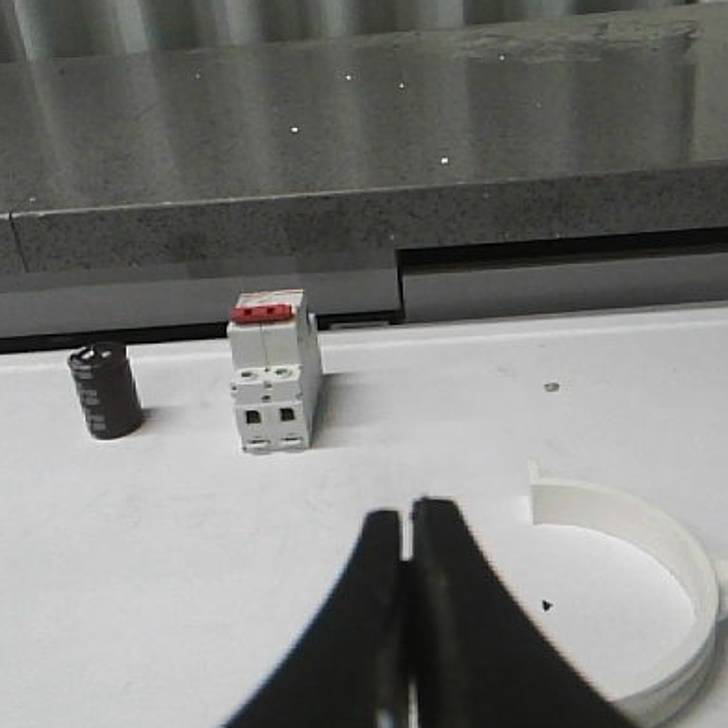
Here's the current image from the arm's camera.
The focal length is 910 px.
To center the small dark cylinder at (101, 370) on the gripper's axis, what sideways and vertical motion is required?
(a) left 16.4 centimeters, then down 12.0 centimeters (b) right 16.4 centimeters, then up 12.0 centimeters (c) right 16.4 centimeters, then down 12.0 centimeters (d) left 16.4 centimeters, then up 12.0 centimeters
(a)
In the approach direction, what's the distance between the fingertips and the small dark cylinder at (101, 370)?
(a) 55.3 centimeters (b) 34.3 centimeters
(b)
